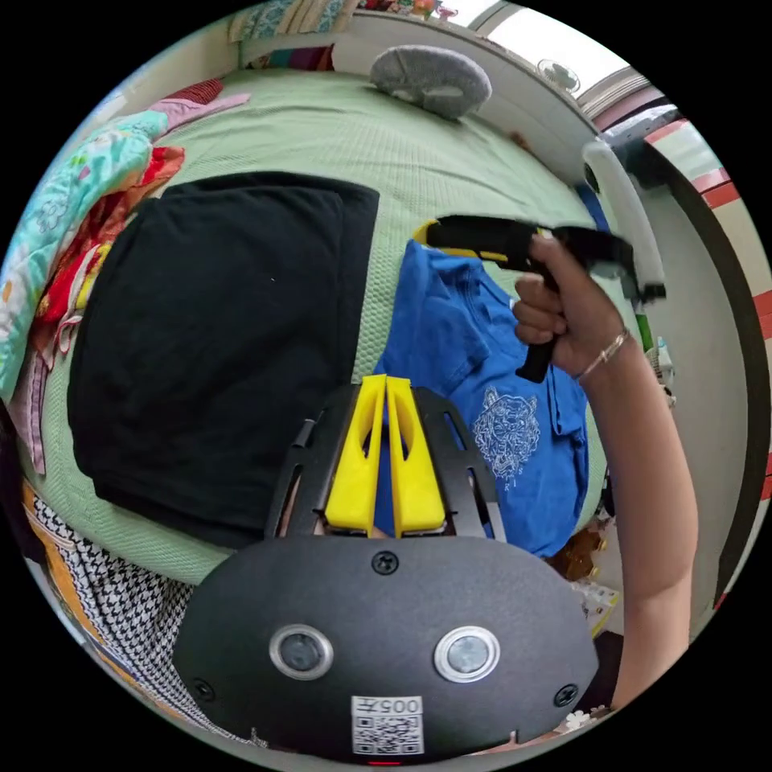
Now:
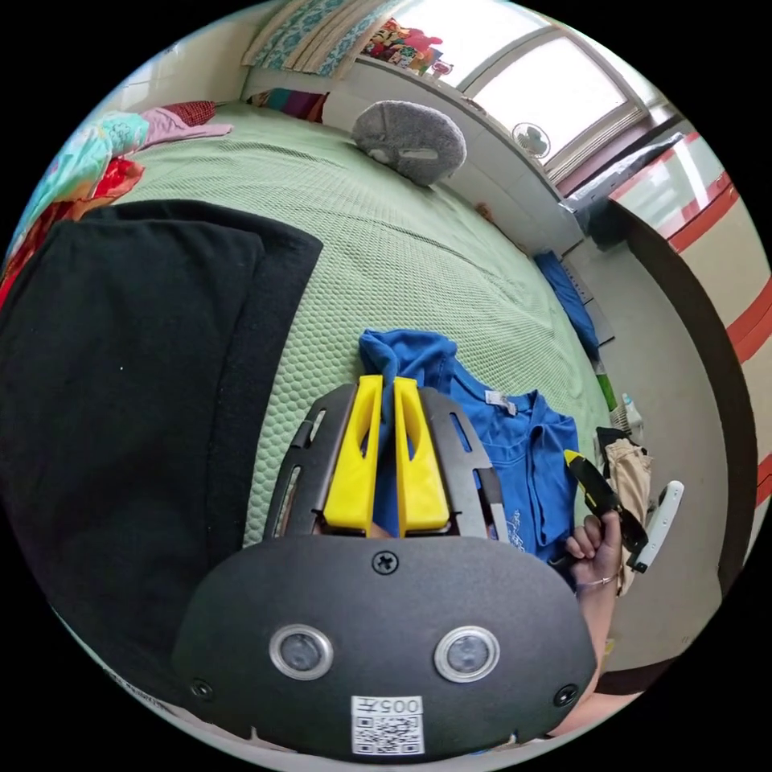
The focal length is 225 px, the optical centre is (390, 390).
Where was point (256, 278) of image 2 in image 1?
[343, 223]
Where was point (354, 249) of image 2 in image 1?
[400, 193]
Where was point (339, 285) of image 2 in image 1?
[394, 223]
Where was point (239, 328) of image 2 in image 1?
[341, 255]
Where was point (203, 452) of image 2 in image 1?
[333, 322]
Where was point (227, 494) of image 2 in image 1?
[346, 347]
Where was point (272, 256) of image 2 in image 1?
[348, 207]
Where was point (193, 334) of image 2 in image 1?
[315, 259]
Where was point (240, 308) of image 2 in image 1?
[340, 243]
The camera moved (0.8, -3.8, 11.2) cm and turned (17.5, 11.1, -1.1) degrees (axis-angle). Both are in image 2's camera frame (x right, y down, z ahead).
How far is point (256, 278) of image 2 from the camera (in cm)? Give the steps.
Match in image 1: (343, 223)
Lens distortion: too large to triangulate
Depth ≈ 15.2 cm
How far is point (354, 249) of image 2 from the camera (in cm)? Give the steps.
Match in image 1: (400, 193)
Lens distortion: too large to triangulate
Depth ≈ 28.0 cm
